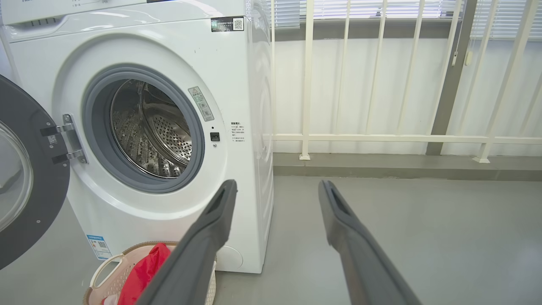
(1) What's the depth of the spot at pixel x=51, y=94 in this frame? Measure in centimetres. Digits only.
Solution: 48.4
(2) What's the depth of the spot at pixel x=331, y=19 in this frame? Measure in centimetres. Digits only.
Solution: 110.2
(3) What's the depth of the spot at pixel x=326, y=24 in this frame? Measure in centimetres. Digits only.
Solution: 112.3
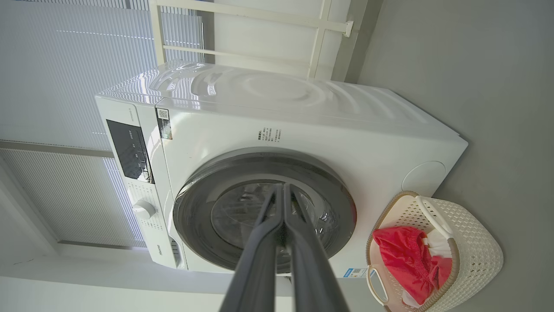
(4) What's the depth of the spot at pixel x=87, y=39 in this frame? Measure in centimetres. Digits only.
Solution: 111.2
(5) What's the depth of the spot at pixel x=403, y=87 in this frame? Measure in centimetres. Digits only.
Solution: 73.9
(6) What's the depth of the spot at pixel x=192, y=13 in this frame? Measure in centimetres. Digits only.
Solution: 102.6
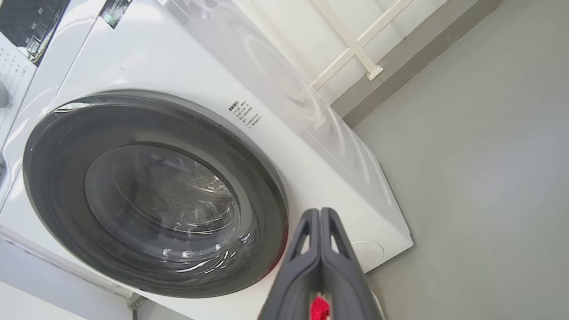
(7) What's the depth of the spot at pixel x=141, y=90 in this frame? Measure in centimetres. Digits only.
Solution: 44.1
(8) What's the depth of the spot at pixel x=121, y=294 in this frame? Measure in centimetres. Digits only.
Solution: 176.4
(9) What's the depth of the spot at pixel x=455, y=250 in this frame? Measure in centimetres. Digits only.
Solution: 50.8
